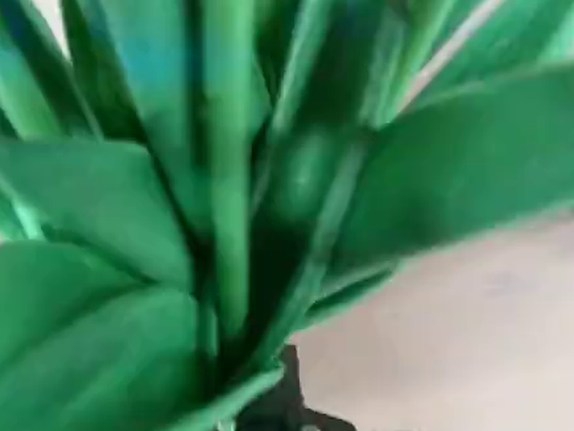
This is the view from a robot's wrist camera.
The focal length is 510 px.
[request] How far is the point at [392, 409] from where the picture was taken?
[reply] 16.8 inches
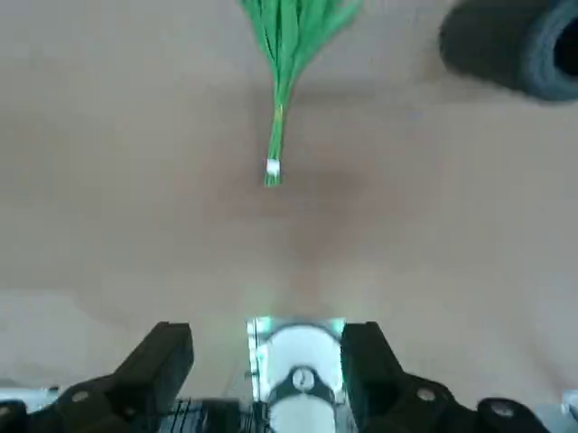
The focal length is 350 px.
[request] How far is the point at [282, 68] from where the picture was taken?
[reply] 17.4 inches
